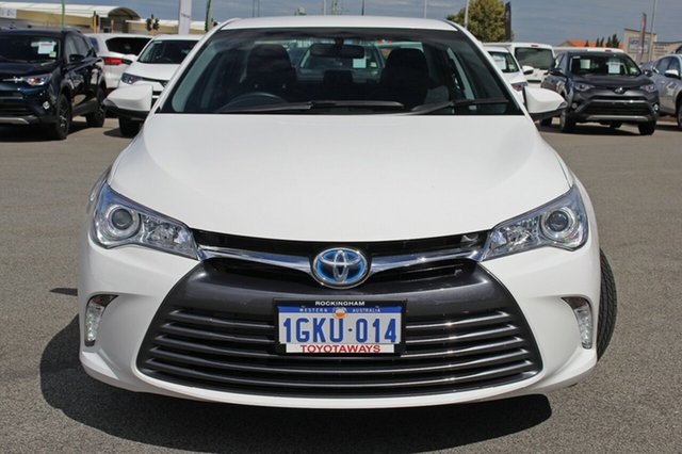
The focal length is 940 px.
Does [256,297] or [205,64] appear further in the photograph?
[205,64]

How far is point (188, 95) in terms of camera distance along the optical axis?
4.45 m

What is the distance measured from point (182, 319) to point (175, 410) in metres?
0.69

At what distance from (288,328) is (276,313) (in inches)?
2.4

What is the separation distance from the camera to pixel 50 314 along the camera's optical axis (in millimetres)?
4852

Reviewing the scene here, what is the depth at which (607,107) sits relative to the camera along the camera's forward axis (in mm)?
17312

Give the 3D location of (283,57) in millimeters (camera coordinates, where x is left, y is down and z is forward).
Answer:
(289, -861, 4770)

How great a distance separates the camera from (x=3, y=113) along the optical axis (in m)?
13.5

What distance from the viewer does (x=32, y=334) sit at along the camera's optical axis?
14.8 ft

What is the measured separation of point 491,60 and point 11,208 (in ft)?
16.8

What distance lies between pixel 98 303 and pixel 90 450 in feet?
1.66

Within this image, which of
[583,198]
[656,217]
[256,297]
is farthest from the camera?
[656,217]

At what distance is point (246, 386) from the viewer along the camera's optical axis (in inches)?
120

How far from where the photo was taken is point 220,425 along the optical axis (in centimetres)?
342

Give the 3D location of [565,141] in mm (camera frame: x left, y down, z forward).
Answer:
(-3901, -1492, 16375)

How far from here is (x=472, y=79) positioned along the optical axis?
15.7 ft

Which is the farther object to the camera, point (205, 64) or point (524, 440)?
point (205, 64)

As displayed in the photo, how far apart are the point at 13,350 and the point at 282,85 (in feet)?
5.78

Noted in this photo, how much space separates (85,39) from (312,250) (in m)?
14.3

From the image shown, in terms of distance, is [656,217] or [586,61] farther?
[586,61]

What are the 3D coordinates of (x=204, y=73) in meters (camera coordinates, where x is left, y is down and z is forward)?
(0.68, -0.76, 4.65)

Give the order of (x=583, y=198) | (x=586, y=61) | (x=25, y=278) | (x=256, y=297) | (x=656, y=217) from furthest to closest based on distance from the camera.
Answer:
1. (x=586, y=61)
2. (x=656, y=217)
3. (x=25, y=278)
4. (x=583, y=198)
5. (x=256, y=297)

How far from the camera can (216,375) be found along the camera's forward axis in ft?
9.98
